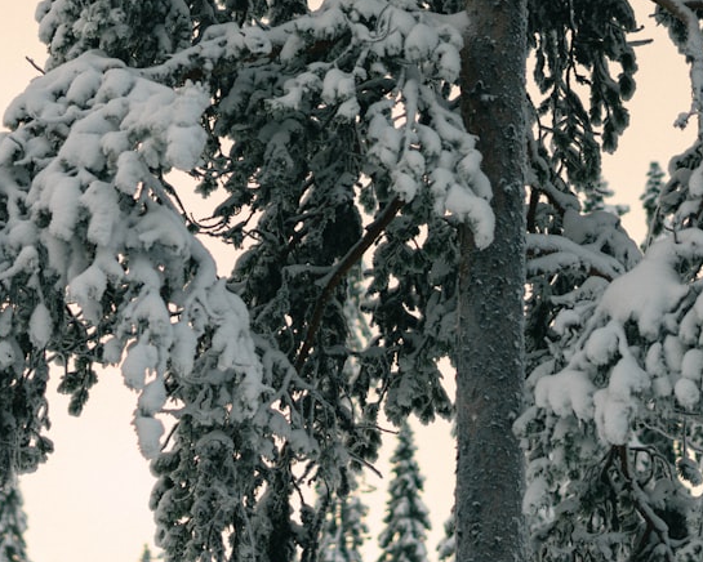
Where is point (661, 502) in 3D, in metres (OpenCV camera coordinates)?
(2.20, 1.57, 8.55)

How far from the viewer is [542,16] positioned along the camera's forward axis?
9.16 m

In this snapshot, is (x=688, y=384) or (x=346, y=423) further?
(x=346, y=423)

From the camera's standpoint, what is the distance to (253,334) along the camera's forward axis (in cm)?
724

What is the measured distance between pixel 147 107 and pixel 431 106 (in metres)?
1.66

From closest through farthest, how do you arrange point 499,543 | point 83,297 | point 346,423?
point 83,297 → point 499,543 → point 346,423

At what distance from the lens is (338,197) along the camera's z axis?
791 centimetres

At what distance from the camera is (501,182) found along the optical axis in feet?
22.9

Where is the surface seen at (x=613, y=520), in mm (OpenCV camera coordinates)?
(1857, 1701, 8532)

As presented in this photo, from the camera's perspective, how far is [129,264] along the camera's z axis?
572 cm

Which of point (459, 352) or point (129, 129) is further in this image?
point (459, 352)

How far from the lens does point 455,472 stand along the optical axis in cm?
693

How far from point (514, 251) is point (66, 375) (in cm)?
276

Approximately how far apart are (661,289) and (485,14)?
7.35 feet

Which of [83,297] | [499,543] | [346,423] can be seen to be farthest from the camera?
[346,423]

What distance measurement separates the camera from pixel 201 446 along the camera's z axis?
22.4ft

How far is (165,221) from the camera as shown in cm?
577

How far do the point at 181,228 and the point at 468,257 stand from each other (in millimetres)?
1966

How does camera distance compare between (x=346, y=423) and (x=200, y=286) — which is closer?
(x=200, y=286)

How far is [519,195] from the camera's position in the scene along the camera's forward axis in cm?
702

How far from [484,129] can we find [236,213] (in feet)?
6.54

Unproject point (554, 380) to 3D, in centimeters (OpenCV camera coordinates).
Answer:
(100, 49, 589)

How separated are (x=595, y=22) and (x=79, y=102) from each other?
4.68 metres
